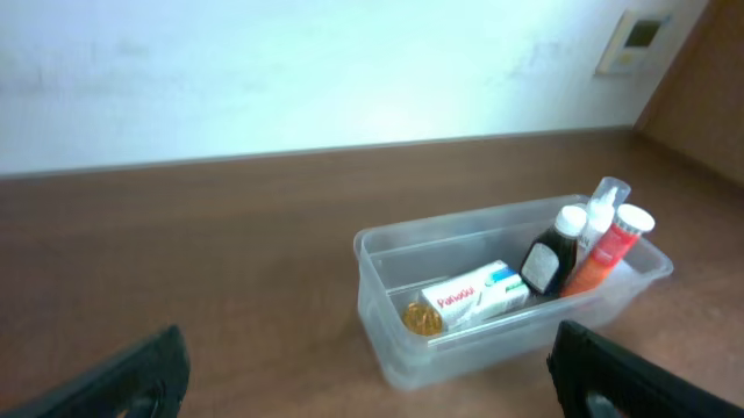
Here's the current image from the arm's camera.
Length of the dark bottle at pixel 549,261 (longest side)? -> 11.7cm.
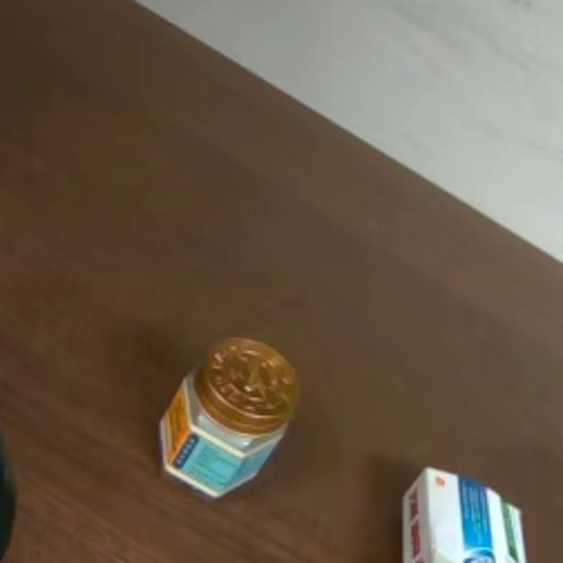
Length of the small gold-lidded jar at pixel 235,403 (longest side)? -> 6.1cm.
